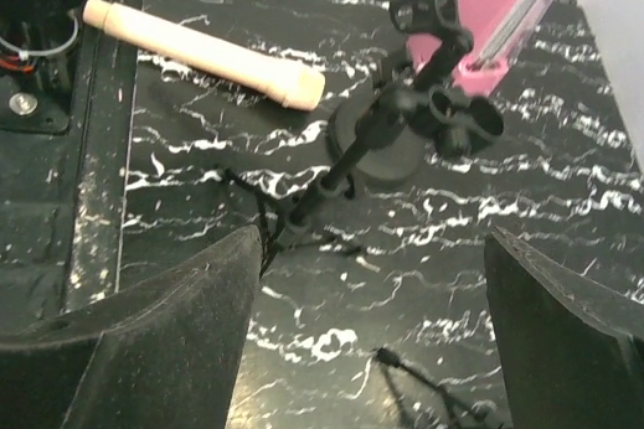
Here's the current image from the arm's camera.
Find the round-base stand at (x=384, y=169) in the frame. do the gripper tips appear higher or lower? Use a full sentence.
The gripper tips are lower in the frame.
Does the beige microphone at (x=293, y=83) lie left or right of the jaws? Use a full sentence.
The lateral correction needed for the beige microphone at (x=293, y=83) is to the left.
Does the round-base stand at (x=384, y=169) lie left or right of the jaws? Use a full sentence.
The lateral correction needed for the round-base stand at (x=384, y=169) is to the right.
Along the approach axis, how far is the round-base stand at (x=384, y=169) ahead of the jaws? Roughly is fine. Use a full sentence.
Projected onto the approach axis, the distance from the fingertips to the round-base stand at (x=384, y=169) comes to 11 in.
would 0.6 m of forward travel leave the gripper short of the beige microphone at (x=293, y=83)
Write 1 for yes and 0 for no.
0
